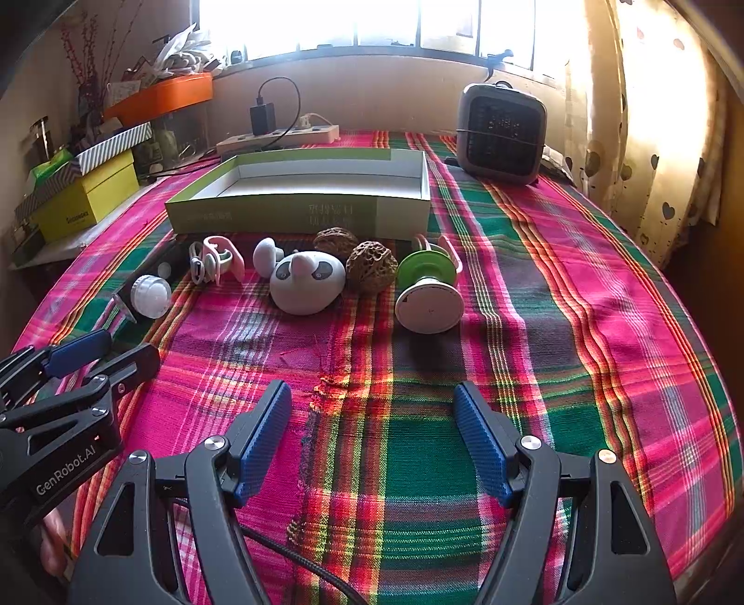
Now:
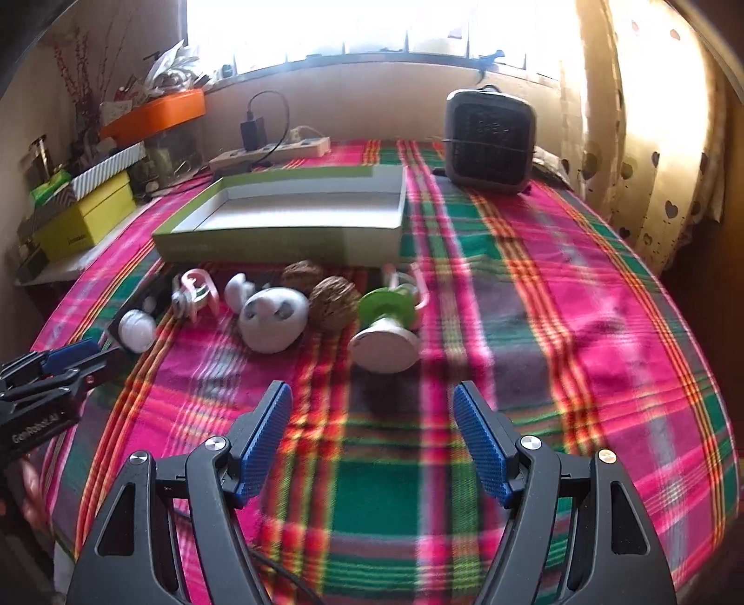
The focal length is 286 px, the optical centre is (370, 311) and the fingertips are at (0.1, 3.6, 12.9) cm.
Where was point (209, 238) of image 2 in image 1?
[229, 207]
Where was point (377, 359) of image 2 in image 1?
[422, 317]
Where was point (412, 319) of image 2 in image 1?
[453, 281]
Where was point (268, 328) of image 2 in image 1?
[305, 288]
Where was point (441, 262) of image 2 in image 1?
[464, 239]
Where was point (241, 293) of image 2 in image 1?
[272, 255]
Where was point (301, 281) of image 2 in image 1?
[335, 246]
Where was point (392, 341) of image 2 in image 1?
[443, 294]
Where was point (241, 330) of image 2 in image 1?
[270, 293]
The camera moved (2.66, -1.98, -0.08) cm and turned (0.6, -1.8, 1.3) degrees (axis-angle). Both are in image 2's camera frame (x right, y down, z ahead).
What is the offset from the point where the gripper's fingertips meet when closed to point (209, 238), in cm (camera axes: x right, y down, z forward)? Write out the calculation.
Same point in image 1: (229, 207)
Lens distortion: too large to triangulate
Depth by eye: about 21.1 cm
Right of the camera: about -13.8 cm
Down from the camera: about -6.2 cm
Offset = (right, down, depth) - fingertips = (-13.8, -6.2, 21.1) - (0.1, 3.6, 12.9) = (-13.9, -9.8, 8.2) cm
Would closing now pinch that exact spot? no
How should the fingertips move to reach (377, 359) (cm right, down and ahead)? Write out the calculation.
Same point in image 1: (422, 317)
Lens distortion: small
With the camera's turn undone = (422, 317) rotated by (-0.6, 1.8, -1.3) degrees = (432, 319)
Disparity in x = 432 - 377 = 55 px
Pixels from centre = 432 - 370 = 62 px
Depth = (focal length * move right - pixels from centre * move ahead) / disparity = (286 * 2.66 - 62 * (-0.08)) / 55 = (760.76 - (-4.96)) / 55 = 765.72 / 55 = 13.9 cm
Right of the camera = (x - centre x) * depth / focal length = (377 - 370) * 13.9 / 286 = 0.3 cm
Down from the camera = (y - centre y) * depth / focal length = (359 - 311) * 13.9 / 286 = 2.3 cm
Offset = (right, down, depth) - fingertips = (0.3, 2.3, 13.9) - (0.1, 3.6, 12.9) = (0.2, -1.3, 1.0) cm
Would closing now pinch that exact spot? maybe
